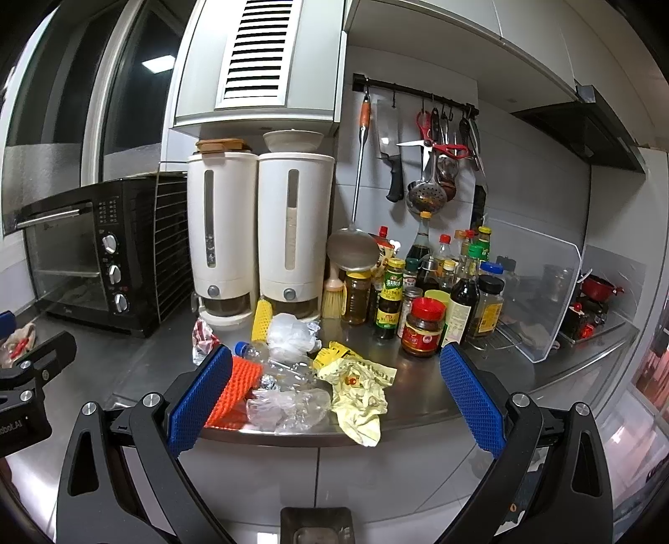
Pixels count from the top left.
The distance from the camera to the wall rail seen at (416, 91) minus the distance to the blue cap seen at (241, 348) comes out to 0.127 meters.
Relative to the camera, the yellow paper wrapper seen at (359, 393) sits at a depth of 0.345 meters.
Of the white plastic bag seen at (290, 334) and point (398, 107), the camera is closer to the white plastic bag seen at (290, 334).
